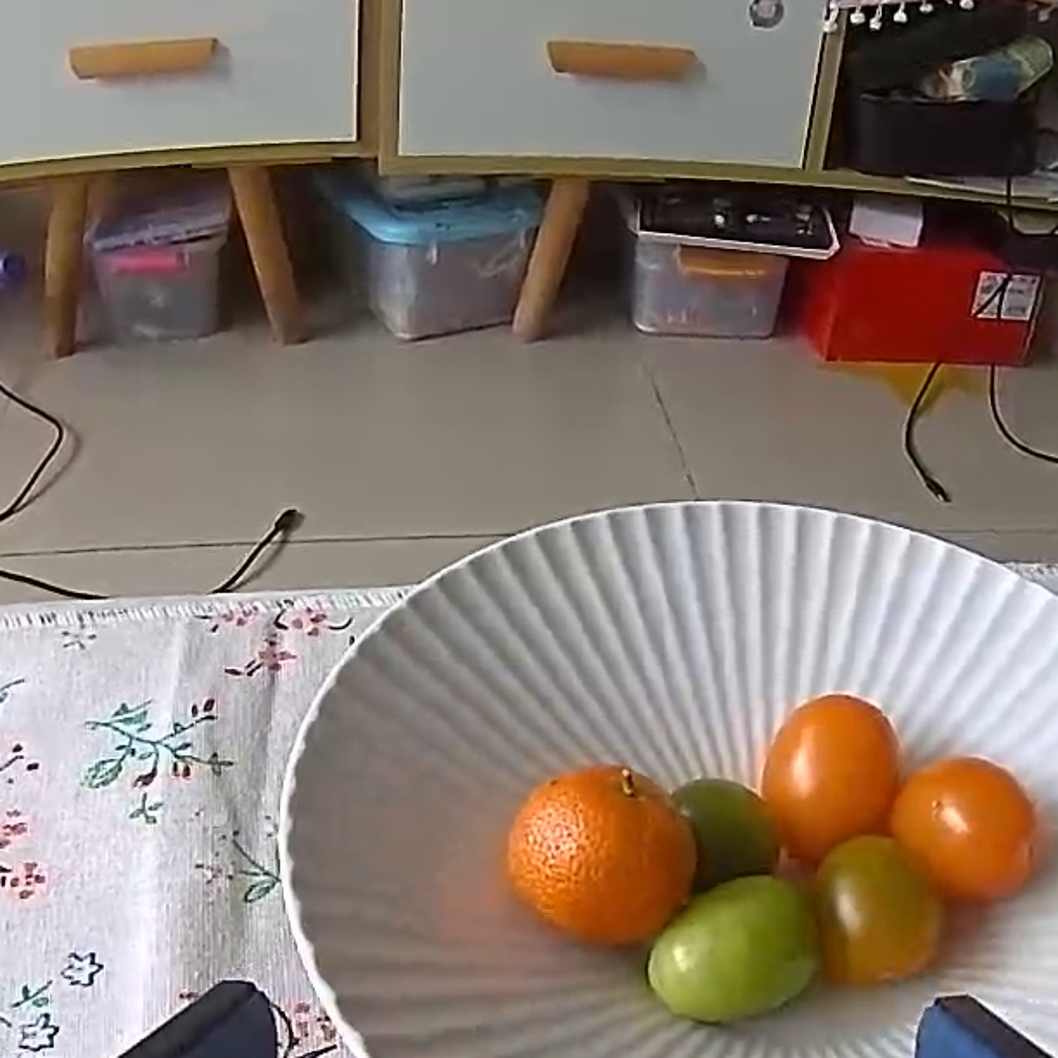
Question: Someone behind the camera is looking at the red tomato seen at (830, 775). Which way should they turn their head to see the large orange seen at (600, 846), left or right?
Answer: Left

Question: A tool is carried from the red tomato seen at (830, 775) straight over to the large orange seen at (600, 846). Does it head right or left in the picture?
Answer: Left

